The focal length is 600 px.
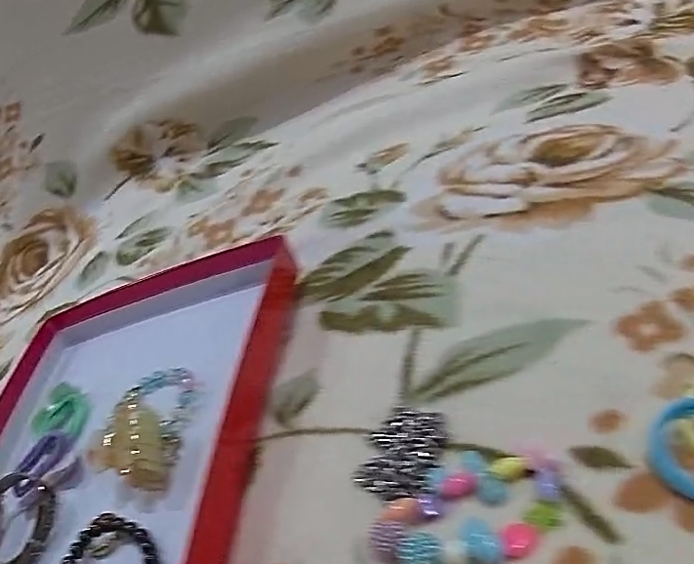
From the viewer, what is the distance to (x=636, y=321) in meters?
0.227

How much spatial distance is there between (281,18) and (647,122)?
35.5cm

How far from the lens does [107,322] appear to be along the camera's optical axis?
419mm

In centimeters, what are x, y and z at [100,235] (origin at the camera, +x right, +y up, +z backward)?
(-25.7, 5.9, -59.8)

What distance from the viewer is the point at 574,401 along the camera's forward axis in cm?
21.2

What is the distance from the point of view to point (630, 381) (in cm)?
20.7

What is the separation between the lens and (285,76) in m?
0.564

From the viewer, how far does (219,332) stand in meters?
0.359

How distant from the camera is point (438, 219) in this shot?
1.152ft

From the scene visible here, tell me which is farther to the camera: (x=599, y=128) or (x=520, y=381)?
(x=599, y=128)

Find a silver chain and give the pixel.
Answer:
(404, 449)

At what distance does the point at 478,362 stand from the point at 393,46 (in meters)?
0.393

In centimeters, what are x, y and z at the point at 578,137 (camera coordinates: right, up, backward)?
(14.3, 9.8, -35.6)

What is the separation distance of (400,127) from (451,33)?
13.9 cm

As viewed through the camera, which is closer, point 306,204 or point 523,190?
point 523,190

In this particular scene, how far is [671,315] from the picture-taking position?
8.68 inches

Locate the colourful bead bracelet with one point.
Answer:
[463,512]

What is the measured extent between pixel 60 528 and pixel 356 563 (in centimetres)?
18.5

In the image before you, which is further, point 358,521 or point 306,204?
point 306,204
